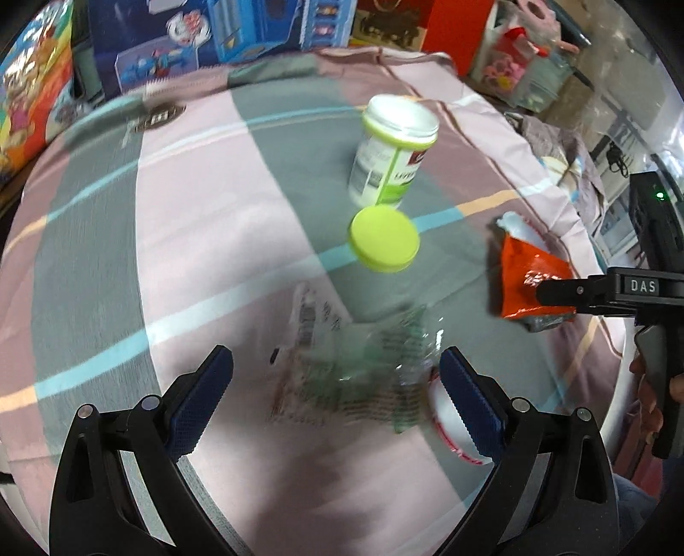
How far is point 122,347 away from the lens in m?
0.132

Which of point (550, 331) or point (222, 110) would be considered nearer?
point (550, 331)

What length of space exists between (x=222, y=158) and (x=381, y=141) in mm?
159

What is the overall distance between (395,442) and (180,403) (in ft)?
0.408

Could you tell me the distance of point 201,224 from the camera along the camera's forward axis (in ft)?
0.607

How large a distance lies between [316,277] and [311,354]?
0.053 meters

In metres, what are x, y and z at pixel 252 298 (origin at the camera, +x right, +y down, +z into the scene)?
(-0.053, 0.013, 0.164)

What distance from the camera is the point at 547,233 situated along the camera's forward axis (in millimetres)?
250

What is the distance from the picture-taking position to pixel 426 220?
0.221 meters

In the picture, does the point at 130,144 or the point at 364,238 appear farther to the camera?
the point at 130,144

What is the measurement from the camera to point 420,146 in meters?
0.152

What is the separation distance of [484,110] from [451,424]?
1.542 feet

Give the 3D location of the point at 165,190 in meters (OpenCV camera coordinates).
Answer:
(-0.156, -0.080, 0.197)

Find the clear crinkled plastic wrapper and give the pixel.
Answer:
(359, 377)

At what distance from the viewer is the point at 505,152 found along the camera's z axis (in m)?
0.313

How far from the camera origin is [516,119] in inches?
17.62

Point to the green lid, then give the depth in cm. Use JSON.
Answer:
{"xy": [384, 239], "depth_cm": 19.0}

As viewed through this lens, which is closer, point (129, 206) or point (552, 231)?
point (129, 206)

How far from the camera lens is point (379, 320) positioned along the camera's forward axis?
0.171m

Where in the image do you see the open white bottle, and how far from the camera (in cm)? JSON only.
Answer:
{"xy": [391, 150], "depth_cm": 15.8}
